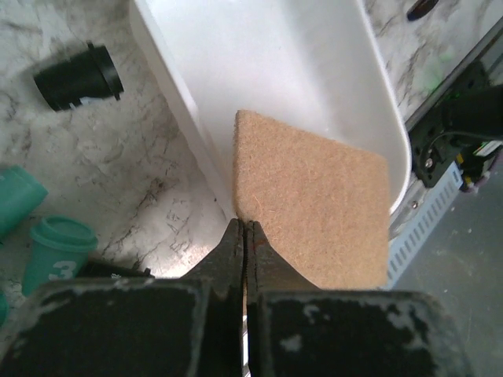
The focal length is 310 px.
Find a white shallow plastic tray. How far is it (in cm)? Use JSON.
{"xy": [299, 62], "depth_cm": 27.9}
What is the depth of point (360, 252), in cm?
19.4
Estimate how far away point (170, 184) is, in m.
0.229
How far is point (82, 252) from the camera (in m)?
0.179
